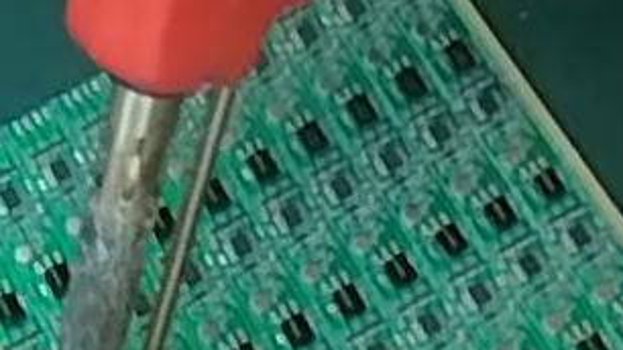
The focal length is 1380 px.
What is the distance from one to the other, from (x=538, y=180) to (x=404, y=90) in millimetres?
38

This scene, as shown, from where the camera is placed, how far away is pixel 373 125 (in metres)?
0.33

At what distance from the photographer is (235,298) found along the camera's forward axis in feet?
1.03

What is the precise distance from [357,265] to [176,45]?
0.11m

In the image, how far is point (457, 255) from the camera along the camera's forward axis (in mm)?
318

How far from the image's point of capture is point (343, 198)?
322 millimetres

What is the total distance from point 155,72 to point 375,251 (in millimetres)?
106

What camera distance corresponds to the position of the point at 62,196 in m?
0.32

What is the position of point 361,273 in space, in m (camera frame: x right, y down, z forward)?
(0.011, 0.022, 0.315)

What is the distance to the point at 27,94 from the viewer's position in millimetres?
329

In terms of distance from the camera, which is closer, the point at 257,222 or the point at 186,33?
the point at 186,33

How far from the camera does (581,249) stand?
319 millimetres

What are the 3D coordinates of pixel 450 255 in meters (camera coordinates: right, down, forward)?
(0.032, 0.018, 0.318)

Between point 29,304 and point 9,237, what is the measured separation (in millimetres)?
17

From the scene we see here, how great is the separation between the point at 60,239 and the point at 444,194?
0.09m

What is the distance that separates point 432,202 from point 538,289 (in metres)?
0.03

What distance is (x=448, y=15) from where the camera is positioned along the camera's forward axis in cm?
33.6

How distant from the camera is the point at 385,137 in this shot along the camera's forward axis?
0.33 metres

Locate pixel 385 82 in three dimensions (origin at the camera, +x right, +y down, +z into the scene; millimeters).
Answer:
(17, -22, 331)
